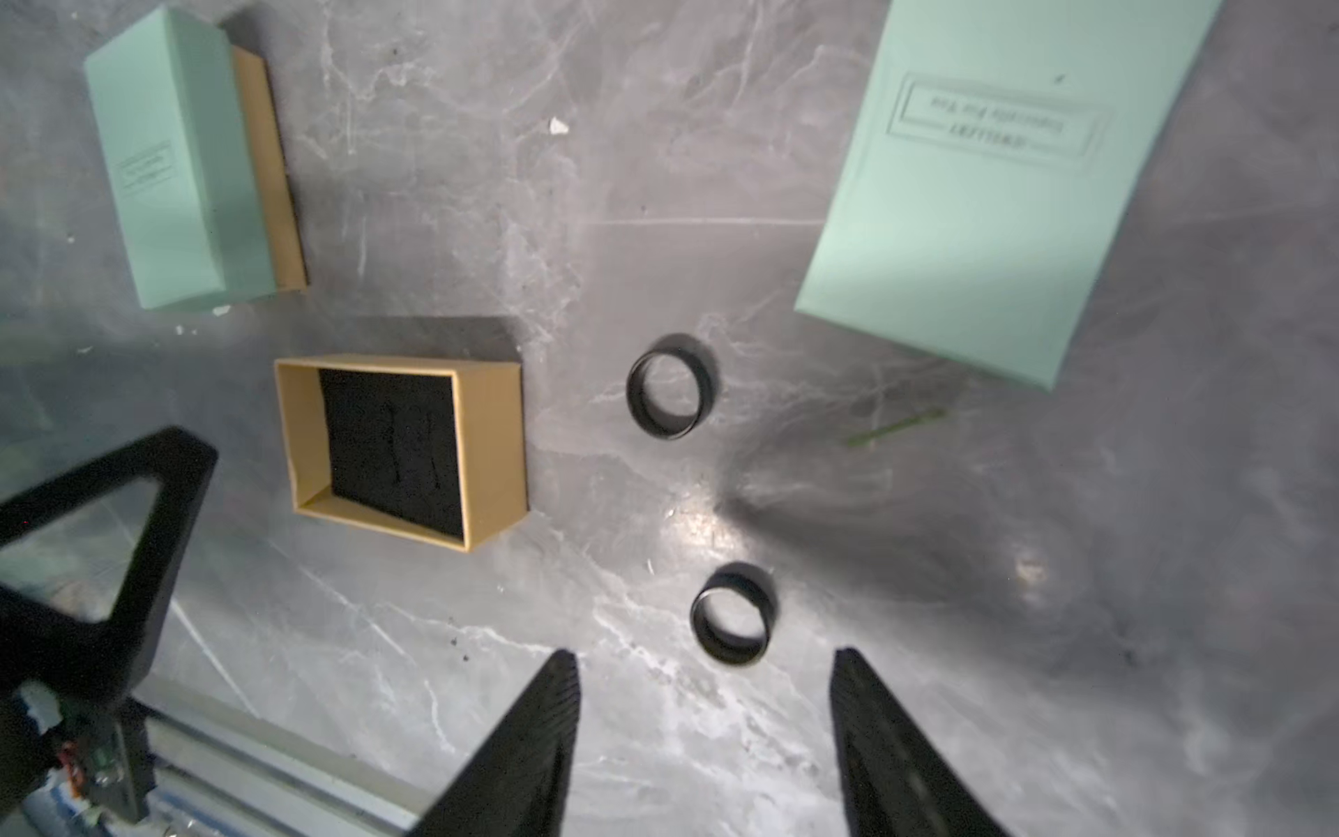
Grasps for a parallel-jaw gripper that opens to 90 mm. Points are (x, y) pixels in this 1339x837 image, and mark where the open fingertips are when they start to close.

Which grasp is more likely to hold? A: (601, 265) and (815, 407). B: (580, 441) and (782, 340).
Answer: B

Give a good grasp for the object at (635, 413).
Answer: [[603, 393], [746, 398]]

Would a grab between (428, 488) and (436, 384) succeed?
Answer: No

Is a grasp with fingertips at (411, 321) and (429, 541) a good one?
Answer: Yes

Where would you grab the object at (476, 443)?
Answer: [[413, 315], [429, 547]]

